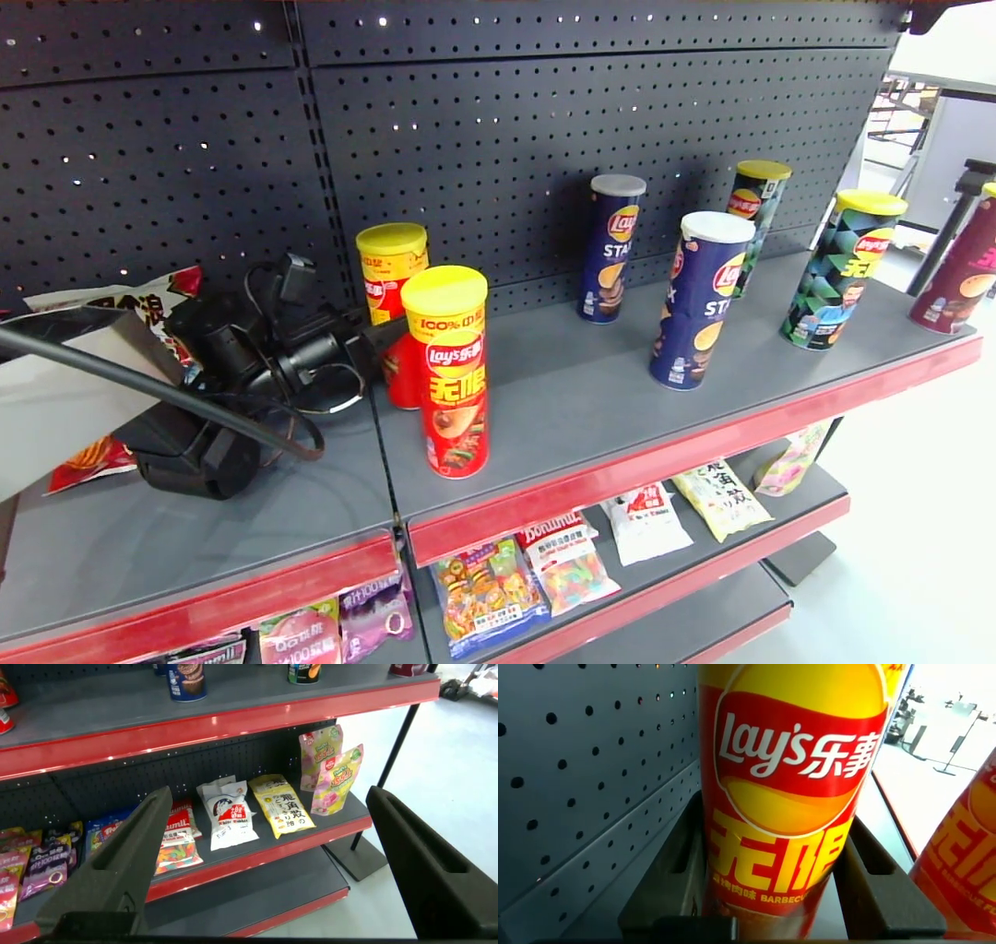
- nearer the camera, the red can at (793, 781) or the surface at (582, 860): the red can at (793, 781)
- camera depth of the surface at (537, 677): 12.4 cm
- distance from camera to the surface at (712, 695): 6.3 cm
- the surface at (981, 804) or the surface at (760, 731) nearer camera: the surface at (760, 731)
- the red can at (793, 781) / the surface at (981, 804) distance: 9.8 cm
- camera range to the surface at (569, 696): 14.6 cm
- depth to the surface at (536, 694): 12.8 cm
